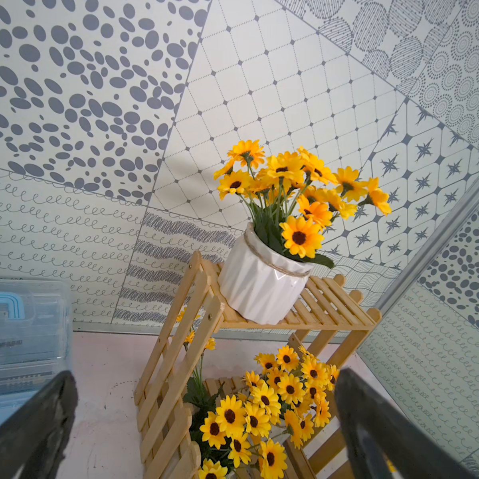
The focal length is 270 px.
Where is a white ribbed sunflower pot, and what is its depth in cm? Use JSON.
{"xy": [262, 280], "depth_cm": 27.7}
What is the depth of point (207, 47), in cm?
38.6
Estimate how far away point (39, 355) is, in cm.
36.7
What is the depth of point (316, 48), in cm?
42.8
